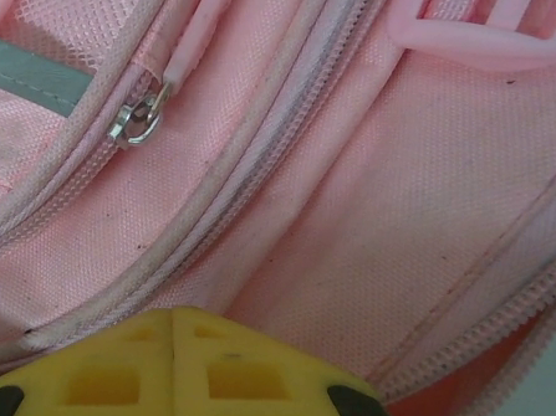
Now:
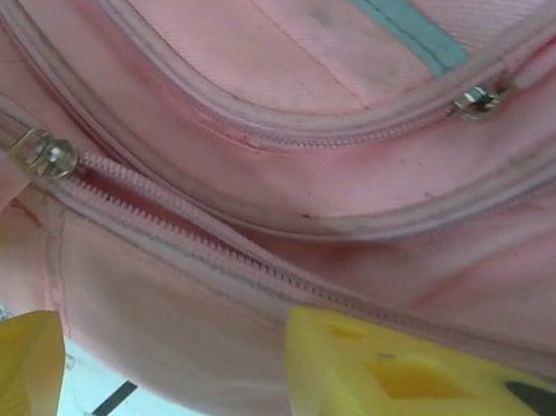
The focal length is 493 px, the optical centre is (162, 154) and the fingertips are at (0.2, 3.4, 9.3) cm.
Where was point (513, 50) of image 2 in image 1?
[139, 47]
